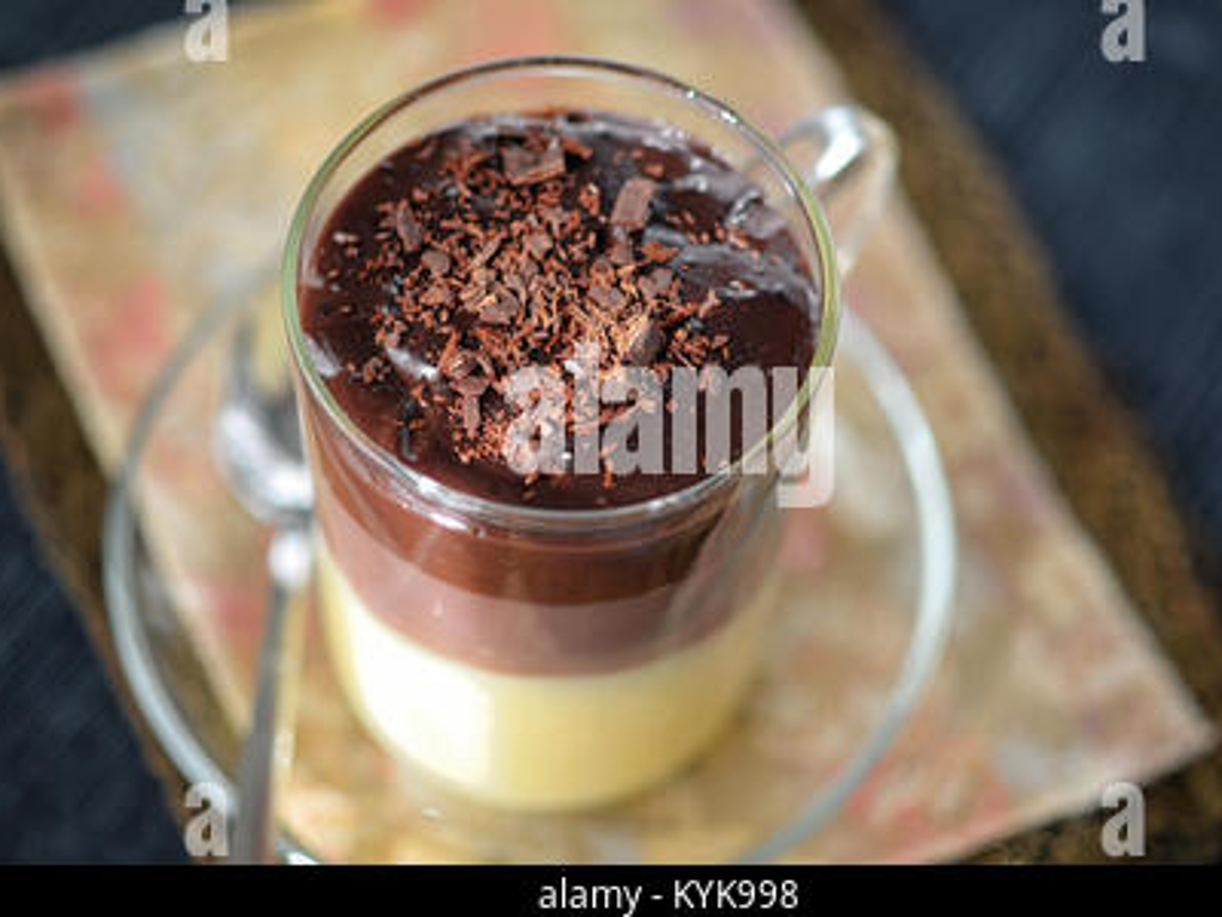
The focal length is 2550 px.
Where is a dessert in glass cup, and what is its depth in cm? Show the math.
Pixel: (554, 420)
Opposite edges: (536, 805), (566, 59)
Apparent size = sqrt((566 - 536)^2 + (805 - 59)^2) = 747 px
Real size: about 10.8 cm
Distance from the camera = focal length * real size / apparent size = 2550 * 10.8 / 747 = 36.9 cm
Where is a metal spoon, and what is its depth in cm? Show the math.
Pixel: (288, 511)
Opposite edges: (252, 316), (270, 860)
Apparent size = sqrt((270 - 252)^2 + (860 - 316)^2) = 544 px
Real size: about 9.5 cm
Distance from the camera = focal length * real size / apparent size = 2550 * 9.5 / 544 = 44.5 cm
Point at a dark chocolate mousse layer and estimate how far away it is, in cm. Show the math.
Pixel: (548, 291)
Opposite edges: (303, 322), (798, 255)
Apparent size = sqrt((798 - 303)^2 + (322 - 255)^2) = 500 px
Real size: about 7.2 cm
Distance from the camera = focal length * real size / apparent size = 2550 * 7.2 / 500 = 36.7 cm
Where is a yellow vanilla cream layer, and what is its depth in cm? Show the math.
Pixel: (539, 710)
Opposite edges: (349, 695), (725, 722)
Apparent size = sqrt((725 - 349)^2 + (722 - 695)^2) = 377 px
Real size: about 6.0 cm
Distance from the camera = focal length * real size / apparent size = 2550 * 6.0 / 377 = 40.6 cm
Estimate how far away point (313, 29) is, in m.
0.495
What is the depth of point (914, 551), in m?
0.454
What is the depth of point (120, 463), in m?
0.449
